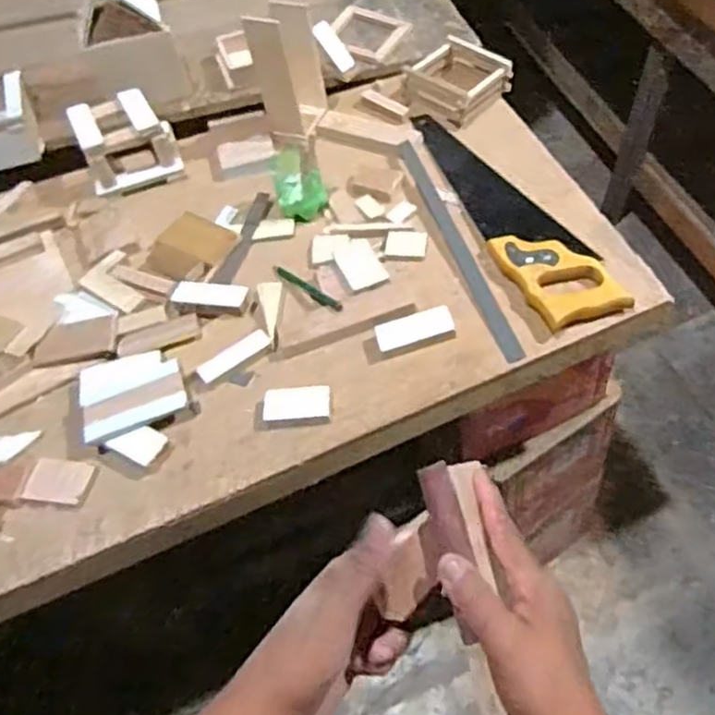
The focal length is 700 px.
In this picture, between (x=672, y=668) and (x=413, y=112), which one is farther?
(x=672, y=668)

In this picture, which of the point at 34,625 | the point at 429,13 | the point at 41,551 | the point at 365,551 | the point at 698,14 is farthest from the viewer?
the point at 34,625

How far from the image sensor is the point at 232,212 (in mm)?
888

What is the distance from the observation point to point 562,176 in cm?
83.8

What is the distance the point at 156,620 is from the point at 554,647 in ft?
4.264

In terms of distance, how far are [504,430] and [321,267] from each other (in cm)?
32.1

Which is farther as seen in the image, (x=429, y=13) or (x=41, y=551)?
(x=429, y=13)

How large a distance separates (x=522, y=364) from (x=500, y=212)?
0.763 ft

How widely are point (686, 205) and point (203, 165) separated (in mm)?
1222

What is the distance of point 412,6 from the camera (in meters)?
1.092

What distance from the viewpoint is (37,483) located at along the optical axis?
28.08 inches

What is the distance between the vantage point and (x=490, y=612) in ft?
1.361

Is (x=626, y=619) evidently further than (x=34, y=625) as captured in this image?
No

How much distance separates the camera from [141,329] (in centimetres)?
78.5

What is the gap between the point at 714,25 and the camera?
120.4 centimetres

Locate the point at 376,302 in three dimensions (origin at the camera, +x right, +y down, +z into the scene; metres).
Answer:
(0.025, -0.063, 0.754)

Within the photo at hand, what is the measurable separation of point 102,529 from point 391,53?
2.410ft

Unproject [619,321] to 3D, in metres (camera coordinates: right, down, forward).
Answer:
(0.287, -0.041, 0.725)

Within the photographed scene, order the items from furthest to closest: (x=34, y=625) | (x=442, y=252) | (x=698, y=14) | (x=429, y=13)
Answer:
(x=34, y=625) > (x=698, y=14) > (x=429, y=13) > (x=442, y=252)

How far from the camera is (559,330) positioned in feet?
2.348

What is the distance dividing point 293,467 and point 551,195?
1.472 ft

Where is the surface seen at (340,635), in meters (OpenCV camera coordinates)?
(-0.005, 0.147, 0.412)

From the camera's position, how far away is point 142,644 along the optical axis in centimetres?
155.2
